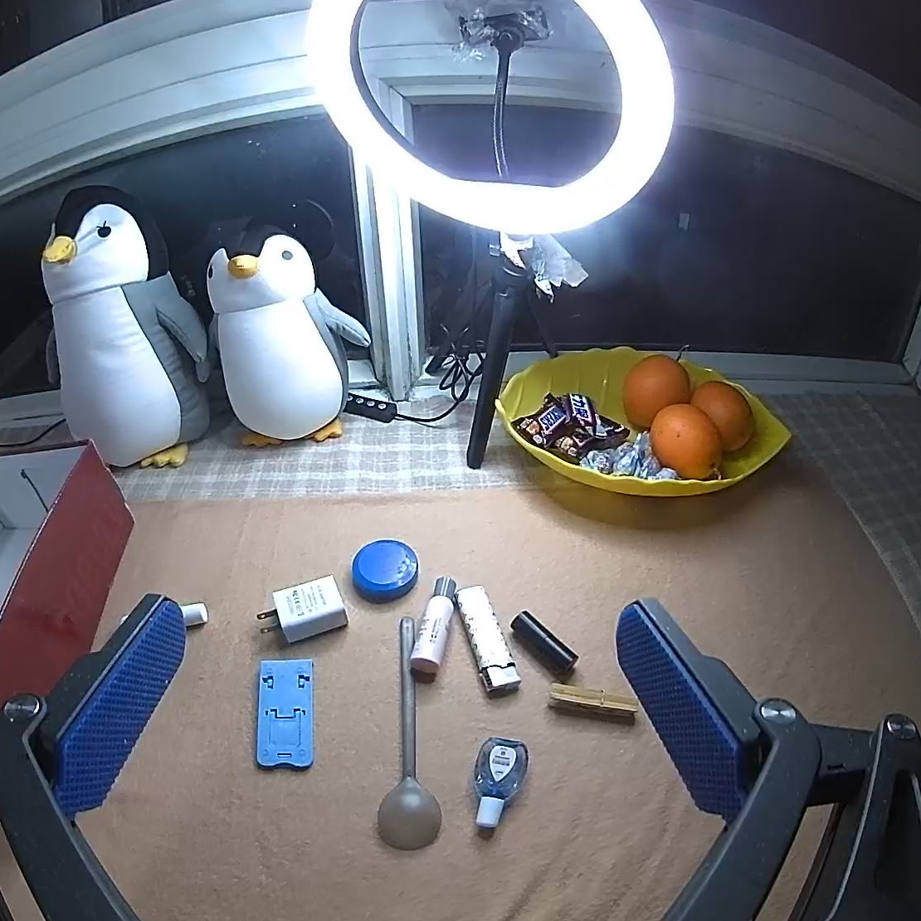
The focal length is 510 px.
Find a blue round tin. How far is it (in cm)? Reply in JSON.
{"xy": [384, 571], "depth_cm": 38.2}
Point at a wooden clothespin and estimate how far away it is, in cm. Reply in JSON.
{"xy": [592, 704], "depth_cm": 28.5}
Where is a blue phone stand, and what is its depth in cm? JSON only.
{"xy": [285, 714], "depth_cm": 30.0}
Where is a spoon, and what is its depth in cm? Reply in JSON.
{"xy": [409, 739], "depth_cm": 28.7}
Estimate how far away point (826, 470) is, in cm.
43.4
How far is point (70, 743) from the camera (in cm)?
6.0
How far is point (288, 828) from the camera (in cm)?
24.4
